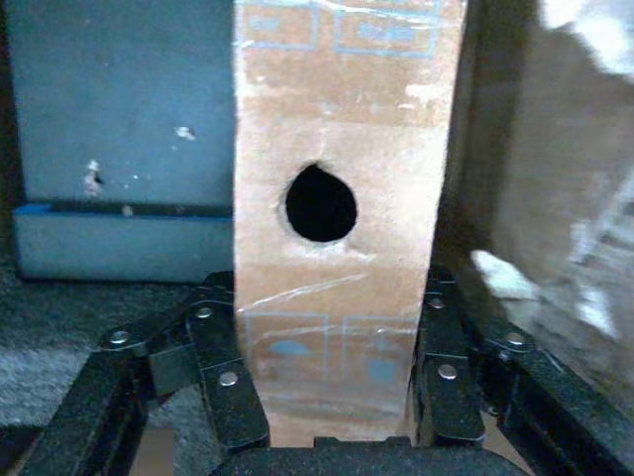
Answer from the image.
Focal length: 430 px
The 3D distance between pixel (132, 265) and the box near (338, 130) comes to 0.17 m.
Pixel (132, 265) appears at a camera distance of 0.23 m.
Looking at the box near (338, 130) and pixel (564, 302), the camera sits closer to the box near (338, 130).
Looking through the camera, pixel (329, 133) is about 0.10 m away.
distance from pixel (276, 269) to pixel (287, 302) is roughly 0.01 m
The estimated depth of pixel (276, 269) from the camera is 0.11 m.
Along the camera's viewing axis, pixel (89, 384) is 0.09 m out.
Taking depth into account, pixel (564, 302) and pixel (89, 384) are 0.13 m apart.
